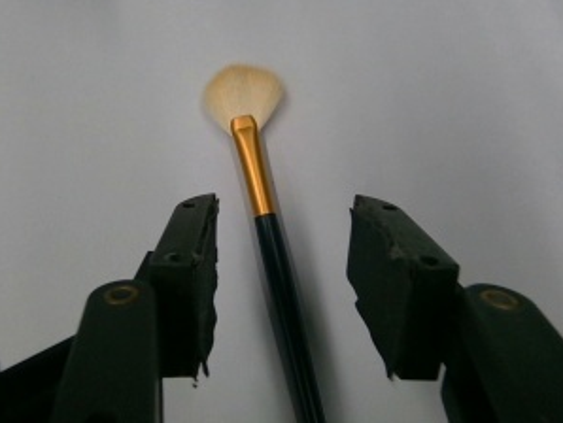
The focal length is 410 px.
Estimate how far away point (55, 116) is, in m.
0.15
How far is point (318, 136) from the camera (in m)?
0.14
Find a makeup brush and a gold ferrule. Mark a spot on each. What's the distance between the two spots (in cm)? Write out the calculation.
Makeup brush: at (244, 87), depth ≈ 14.1 cm
Gold ferrule: at (242, 125), depth ≈ 13.7 cm
Difference in the image plane ≈ 1.4 cm
Depth difference = 14.1 − 13.7 = 0.4 cm
Total distance = √(difference in the image plane² + depth difference²) = √(1.4² + 0.4²) = 1.5 cm
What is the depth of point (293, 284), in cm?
12.8
